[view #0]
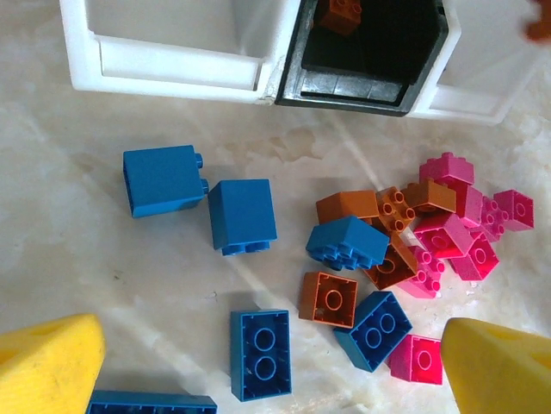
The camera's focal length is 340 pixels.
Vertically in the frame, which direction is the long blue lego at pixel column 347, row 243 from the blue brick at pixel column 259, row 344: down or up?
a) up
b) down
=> a)
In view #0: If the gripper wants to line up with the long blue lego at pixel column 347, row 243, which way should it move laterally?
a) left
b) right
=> b)
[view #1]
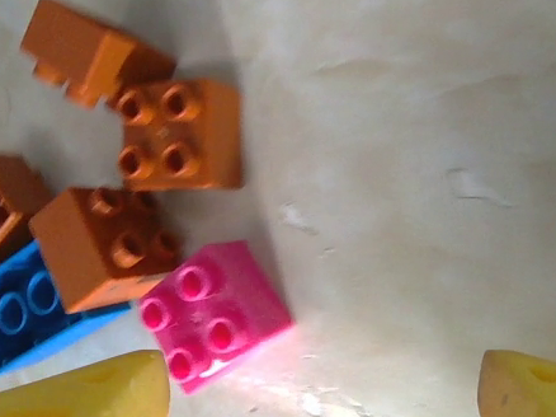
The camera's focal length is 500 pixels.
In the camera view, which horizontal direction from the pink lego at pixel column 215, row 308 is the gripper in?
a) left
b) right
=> b)
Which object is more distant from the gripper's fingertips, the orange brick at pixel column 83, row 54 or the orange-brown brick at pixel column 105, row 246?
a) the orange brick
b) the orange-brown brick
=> a)
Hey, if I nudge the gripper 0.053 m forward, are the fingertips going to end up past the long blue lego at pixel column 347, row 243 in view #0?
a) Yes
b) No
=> b)
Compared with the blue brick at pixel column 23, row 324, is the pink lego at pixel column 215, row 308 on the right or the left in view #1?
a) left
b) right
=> b)
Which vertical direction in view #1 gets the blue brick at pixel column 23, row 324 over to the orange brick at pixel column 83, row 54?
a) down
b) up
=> b)
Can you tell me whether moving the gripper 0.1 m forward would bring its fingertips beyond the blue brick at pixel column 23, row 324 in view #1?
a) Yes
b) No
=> a)
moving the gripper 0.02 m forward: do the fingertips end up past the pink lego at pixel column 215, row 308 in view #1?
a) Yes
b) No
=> b)
